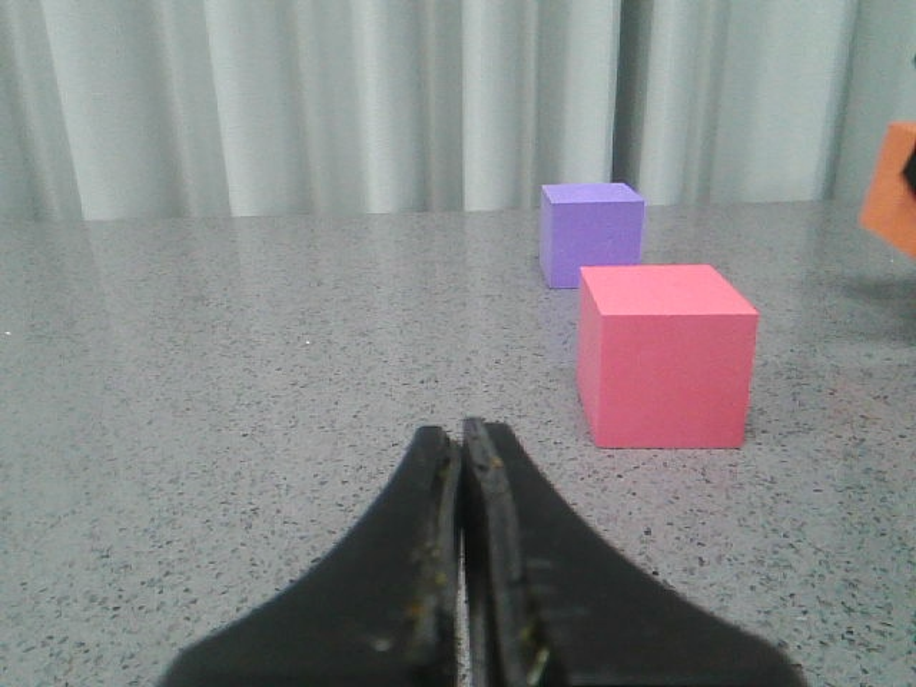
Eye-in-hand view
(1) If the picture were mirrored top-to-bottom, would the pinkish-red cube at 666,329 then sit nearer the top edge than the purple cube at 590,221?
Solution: yes
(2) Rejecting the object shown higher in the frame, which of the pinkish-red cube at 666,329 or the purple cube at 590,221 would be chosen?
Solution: the pinkish-red cube
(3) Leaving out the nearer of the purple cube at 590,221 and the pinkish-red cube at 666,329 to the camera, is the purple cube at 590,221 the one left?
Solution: yes
